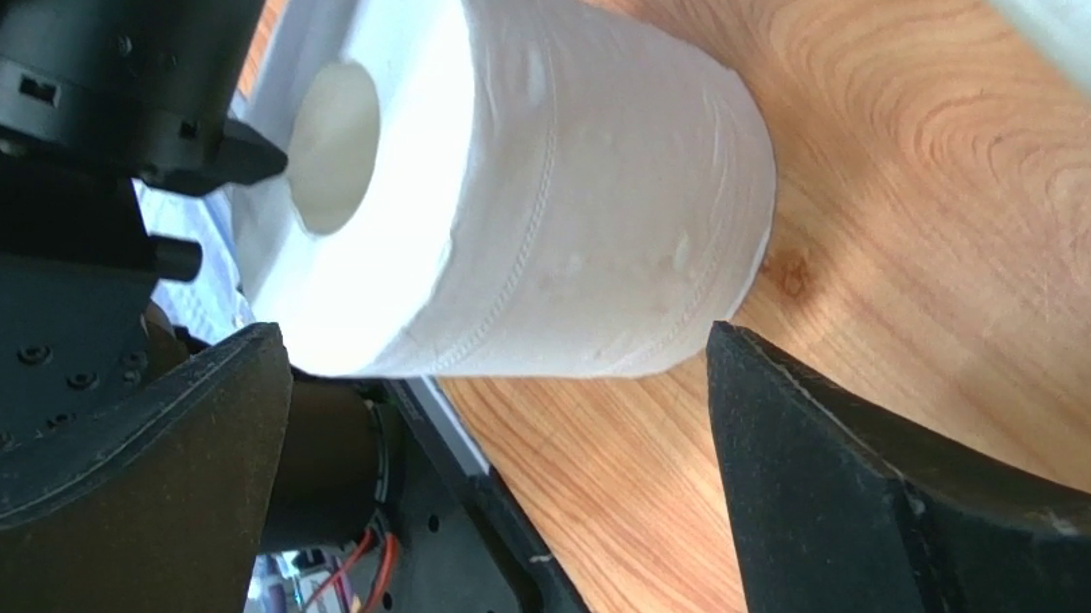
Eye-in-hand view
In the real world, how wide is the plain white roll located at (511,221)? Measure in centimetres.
8.8 centimetres
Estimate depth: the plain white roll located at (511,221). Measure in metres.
0.166 metres
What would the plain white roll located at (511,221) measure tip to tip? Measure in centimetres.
13.6 centimetres
